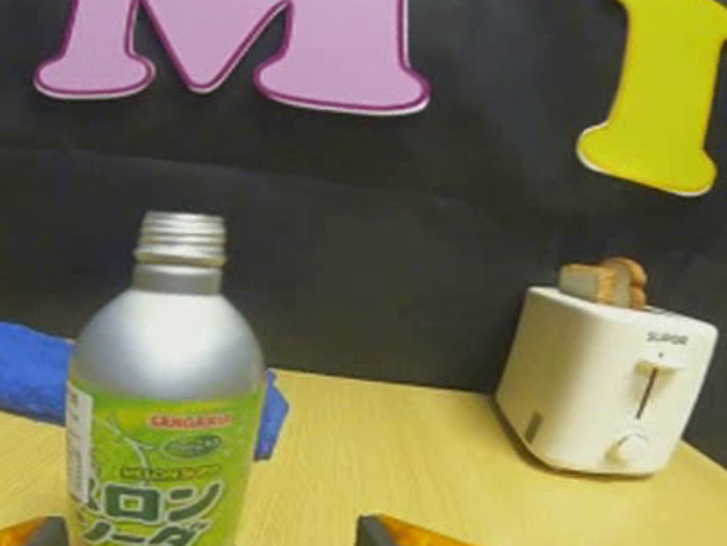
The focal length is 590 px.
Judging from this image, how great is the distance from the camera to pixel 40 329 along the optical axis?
58.4cm

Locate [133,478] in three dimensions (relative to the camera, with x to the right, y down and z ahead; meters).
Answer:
(-0.069, 0.071, 0.161)

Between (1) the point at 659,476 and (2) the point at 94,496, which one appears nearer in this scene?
(2) the point at 94,496

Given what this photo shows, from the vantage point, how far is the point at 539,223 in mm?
560

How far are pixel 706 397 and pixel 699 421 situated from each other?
1.25 inches

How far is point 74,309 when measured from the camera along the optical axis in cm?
57.9

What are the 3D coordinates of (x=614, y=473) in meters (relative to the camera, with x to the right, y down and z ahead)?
(0.214, 0.167, 0.425)

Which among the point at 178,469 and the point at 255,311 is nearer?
the point at 178,469

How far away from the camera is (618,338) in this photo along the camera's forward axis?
39.8 centimetres

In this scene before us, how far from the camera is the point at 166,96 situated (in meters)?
0.530

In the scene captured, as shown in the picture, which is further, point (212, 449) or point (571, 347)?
point (571, 347)

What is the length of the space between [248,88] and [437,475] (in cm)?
41.1

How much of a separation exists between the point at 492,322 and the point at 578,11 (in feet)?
1.200

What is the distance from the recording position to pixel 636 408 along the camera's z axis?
1.325 feet

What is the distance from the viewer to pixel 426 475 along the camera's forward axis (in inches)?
14.68

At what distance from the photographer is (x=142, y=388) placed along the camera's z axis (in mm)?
159

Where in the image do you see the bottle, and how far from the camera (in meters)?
(166,449), 0.162 meters

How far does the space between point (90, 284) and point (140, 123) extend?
200 millimetres
